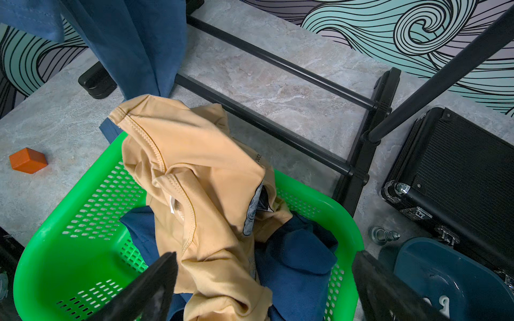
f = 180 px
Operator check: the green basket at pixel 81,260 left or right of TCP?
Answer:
left
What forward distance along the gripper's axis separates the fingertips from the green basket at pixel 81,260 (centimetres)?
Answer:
10.5
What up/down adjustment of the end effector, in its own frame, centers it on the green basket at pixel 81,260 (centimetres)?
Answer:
14.7 down
